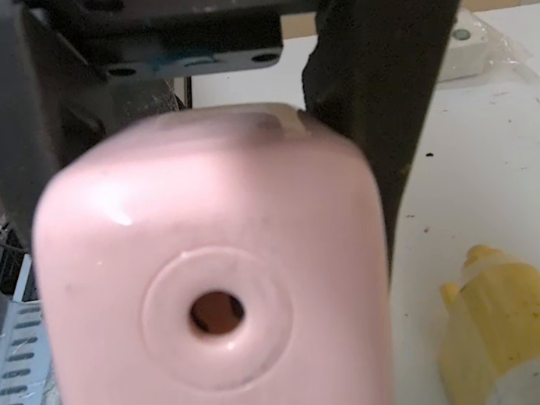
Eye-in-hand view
Q: Where along the depth axis is the surface at (65, 333), counting from the camera? Reply in plain English.
A: The surface at (65, 333) sits about 7.8 centimeters away.
Q: How far does the surface at (341, 374) lie from the point of view of this shot? Reply in plain English.
A: It's 8.1 centimeters away.
Q: What's the distance between the surface at (4, 299) and the surface at (255, 260)? Reply in plain English.
A: ~34.8 centimeters
Q: The surface at (397, 99) to the surface at (364, 57), how far? Reply in plain English.
A: Best guess: 1.1 centimeters.
Q: distance from the surface at (341, 374) to the surface at (67, 215)? Reply in plain English.
A: Best guess: 4.7 centimeters.
Q: closer one? the surface at (67, 215) / the surface at (397, 99)
Reply in plain English.
A: That's the surface at (67, 215).
Q: please estimate depth for the surface at (4, 299)
Reply in plain English.
A: I'd say 36.4 centimeters.
Q: From the camera, how far is the surface at (364, 57)? Reply in plain English.
A: It's roughly 10.0 centimeters from the lens.
